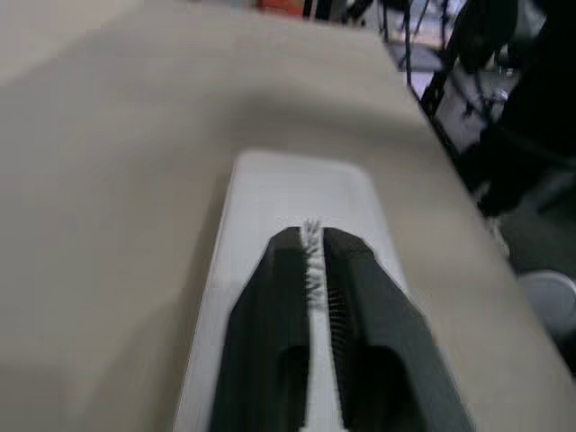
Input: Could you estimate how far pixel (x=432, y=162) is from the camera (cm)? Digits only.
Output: 31.0
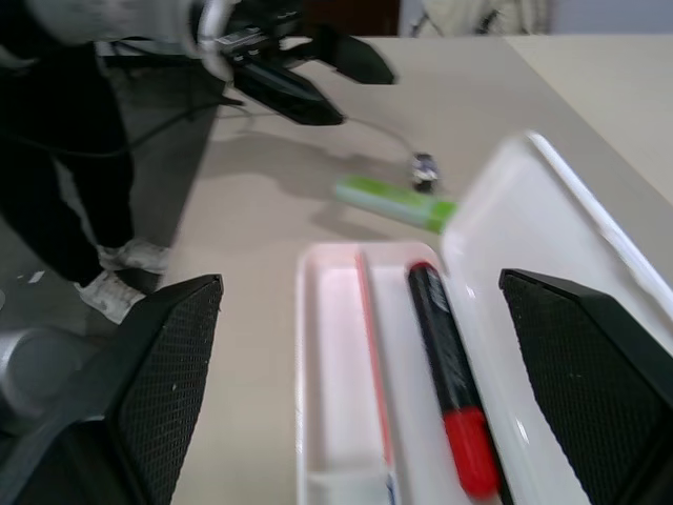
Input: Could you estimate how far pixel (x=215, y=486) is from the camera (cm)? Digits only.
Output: 12.7
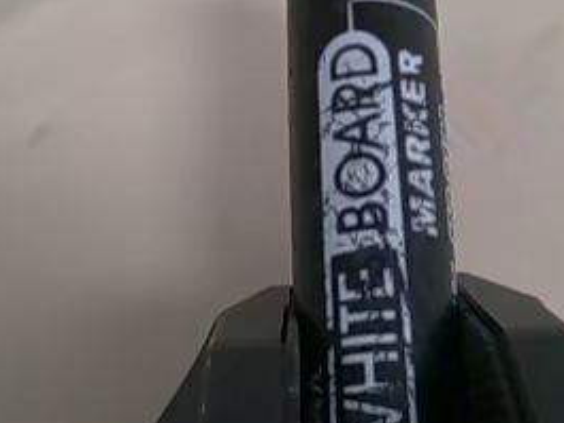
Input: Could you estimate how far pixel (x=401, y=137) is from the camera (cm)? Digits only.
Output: 8.7
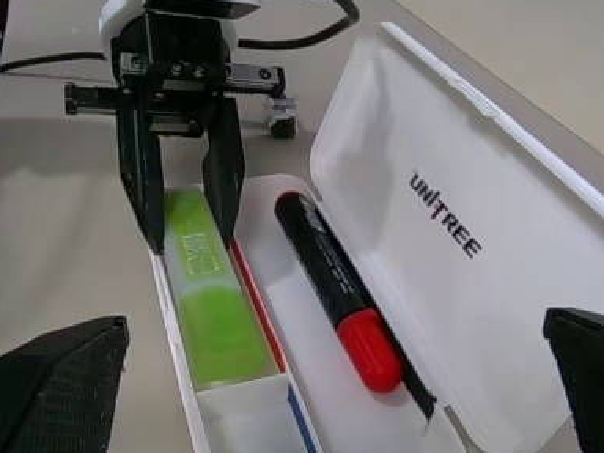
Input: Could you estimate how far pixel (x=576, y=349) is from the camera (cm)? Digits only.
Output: 8.8
